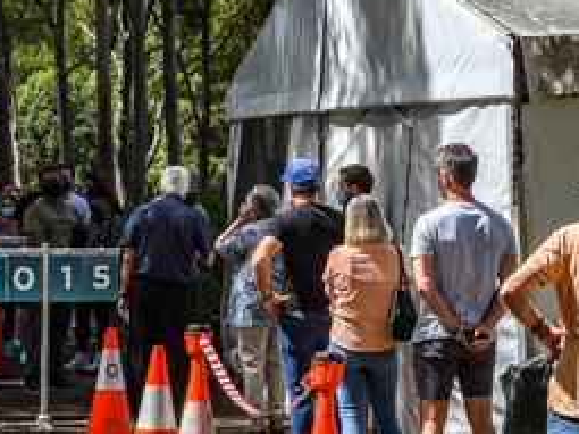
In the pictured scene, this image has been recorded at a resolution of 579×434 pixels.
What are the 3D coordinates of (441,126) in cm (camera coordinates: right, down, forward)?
(99, -59, 1427)

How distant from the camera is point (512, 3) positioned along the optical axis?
14.2 meters

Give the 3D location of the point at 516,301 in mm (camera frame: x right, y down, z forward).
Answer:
(944, 349, 9106)

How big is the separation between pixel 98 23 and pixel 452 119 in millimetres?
22788

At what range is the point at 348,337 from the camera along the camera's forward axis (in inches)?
459

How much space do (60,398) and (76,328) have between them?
269 centimetres

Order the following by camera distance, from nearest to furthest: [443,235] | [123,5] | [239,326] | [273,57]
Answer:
[443,235], [239,326], [273,57], [123,5]

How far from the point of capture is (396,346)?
11.9 metres

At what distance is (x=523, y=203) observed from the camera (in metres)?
13.1

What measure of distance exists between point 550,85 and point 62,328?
8332mm

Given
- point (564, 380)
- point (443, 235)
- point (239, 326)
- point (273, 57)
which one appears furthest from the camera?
point (273, 57)

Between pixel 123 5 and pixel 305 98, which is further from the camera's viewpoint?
pixel 123 5

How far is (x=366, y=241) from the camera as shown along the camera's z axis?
11.8m

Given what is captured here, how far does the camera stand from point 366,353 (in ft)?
38.2

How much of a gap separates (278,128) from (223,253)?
3.46m

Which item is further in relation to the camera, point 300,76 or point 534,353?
point 300,76

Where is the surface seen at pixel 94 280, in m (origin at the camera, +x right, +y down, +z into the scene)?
(-1.47, 0.48, 16.75)

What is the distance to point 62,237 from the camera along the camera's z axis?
1995 centimetres

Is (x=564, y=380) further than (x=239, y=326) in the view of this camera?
No

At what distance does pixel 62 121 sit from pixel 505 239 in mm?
36170

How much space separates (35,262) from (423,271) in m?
5.91

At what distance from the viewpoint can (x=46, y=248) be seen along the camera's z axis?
54.0 feet

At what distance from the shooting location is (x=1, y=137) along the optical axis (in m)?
47.7
